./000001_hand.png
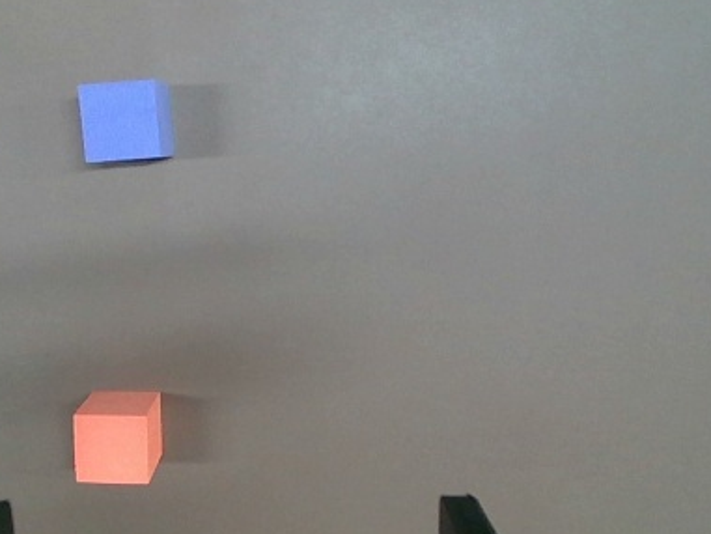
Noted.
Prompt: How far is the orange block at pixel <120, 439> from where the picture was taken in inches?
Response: 22.9 in

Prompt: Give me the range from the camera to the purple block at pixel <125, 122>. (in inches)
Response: 21.0 in

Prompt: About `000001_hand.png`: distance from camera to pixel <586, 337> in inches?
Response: 25.7 in

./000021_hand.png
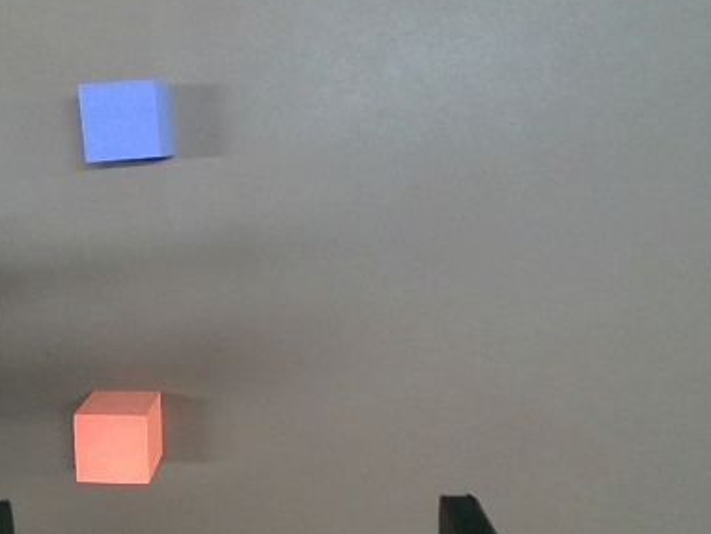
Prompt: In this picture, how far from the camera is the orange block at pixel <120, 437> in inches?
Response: 22.9 in

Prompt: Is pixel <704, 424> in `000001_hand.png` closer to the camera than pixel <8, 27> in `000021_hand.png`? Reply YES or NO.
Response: NO

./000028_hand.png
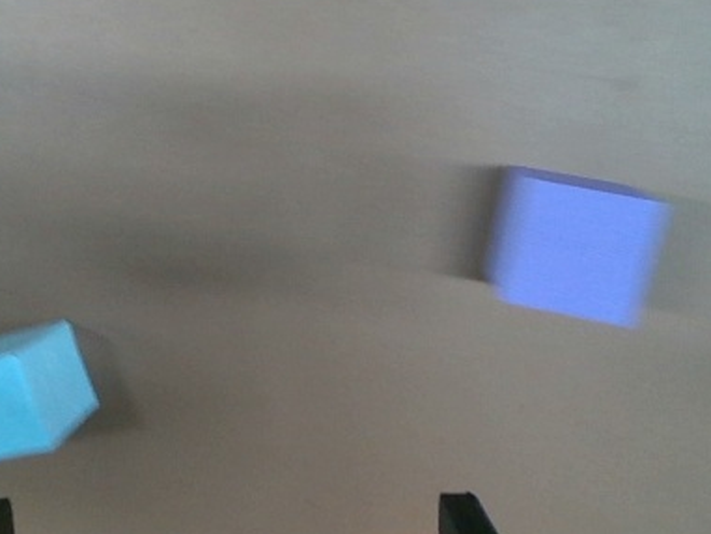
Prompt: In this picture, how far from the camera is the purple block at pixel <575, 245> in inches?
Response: 13.3 in

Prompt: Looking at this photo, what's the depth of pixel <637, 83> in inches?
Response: 14.8 in

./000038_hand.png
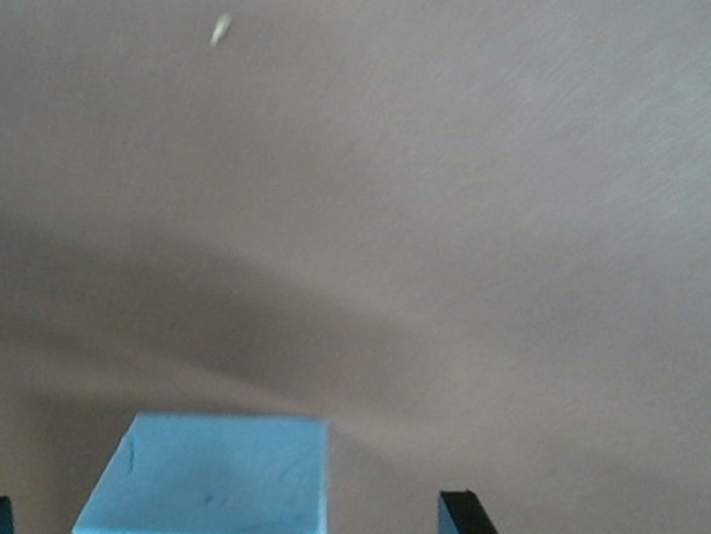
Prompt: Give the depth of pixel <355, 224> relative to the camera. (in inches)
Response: 8.0 in

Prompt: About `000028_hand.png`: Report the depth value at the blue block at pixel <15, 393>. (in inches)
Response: 14.9 in

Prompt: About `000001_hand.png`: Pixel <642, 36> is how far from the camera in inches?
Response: 23.9 in

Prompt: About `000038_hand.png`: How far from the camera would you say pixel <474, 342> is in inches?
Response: 8.4 in

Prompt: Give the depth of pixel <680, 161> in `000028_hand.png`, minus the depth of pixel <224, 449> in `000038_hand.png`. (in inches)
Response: 7.1 in

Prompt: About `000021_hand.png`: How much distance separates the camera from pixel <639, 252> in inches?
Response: 25.3 in

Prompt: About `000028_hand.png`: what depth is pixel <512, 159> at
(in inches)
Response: 15.4 in

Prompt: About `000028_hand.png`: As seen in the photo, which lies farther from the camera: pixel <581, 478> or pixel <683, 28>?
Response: Pixel <581, 478>

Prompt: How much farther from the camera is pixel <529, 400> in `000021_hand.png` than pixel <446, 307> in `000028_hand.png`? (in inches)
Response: 9.7 in

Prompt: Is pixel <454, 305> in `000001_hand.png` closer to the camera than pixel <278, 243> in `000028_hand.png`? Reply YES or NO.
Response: NO

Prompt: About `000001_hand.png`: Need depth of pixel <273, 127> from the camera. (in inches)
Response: 23.7 in

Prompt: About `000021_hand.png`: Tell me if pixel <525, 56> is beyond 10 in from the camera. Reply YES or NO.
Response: YES

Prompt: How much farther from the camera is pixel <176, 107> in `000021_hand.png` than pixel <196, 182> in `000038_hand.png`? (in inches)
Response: 15.5 in

